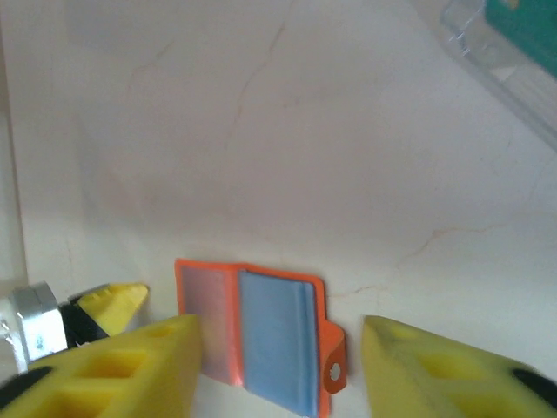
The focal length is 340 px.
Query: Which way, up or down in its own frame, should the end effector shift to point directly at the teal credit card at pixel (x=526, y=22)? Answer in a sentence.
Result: In the gripper frame, the vertical direction toward the teal credit card at pixel (x=526, y=22) is up.
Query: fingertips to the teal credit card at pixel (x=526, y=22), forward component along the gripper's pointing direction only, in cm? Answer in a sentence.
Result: The approach depth from the fingertips to the teal credit card at pixel (x=526, y=22) is about 10.1 centimetres.
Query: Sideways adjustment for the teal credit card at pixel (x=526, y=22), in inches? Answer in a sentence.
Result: With respect to the gripper tips, the lateral displacement of the teal credit card at pixel (x=526, y=22) is 4.2 inches to the right.
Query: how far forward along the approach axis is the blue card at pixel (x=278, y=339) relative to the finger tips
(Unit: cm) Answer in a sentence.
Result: Only counting the approach direction, the blue card at pixel (x=278, y=339) is forward of the fingertip plane by 11.0 centimetres.
